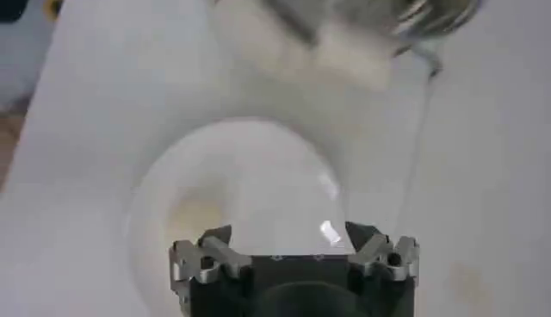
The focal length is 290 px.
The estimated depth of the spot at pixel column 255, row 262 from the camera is 5.3 inches.
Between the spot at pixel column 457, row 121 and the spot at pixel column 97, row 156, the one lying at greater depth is the spot at pixel column 457, row 121.
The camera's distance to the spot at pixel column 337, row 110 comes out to 19.8 inches.
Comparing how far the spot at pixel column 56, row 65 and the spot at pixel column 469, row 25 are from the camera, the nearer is the spot at pixel column 56, row 65.
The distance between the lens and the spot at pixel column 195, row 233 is 15.5 inches.
